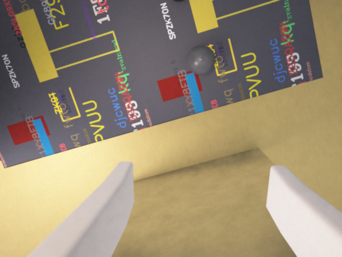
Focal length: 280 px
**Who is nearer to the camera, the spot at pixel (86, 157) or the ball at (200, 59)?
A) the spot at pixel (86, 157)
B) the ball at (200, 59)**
B) the ball at (200, 59)

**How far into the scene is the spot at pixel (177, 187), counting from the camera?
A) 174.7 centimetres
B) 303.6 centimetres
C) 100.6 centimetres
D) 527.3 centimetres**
C) 100.6 centimetres

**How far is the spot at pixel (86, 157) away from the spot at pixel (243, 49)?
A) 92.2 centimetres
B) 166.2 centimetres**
A) 92.2 centimetres

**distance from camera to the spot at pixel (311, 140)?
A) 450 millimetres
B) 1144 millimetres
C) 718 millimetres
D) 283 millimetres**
B) 1144 millimetres

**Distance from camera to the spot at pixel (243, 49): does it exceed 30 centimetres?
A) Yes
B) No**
A) Yes

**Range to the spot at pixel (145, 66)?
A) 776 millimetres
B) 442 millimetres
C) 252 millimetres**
B) 442 millimetres

